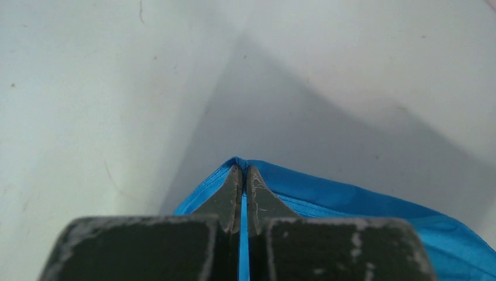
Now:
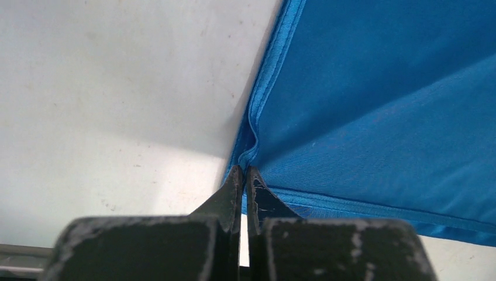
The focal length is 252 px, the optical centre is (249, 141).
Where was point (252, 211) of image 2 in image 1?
on the gripper
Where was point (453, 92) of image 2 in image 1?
out of view
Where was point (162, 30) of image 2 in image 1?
out of view
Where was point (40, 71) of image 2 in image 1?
out of view
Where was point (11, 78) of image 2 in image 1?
out of view
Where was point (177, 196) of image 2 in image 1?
out of view
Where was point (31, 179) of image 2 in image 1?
out of view
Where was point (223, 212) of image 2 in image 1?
on the gripper
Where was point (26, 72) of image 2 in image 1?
out of view
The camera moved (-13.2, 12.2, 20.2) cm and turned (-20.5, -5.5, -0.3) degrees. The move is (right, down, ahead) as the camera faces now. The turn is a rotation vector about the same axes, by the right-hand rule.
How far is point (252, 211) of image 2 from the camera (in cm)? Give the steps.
Same point in image 1: it moves with the camera, so can't triangulate
Depth ≈ 8.2 cm
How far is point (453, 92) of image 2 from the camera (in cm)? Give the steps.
Same point in image 1: out of view, so can't triangulate
Depth ≈ 16.0 cm
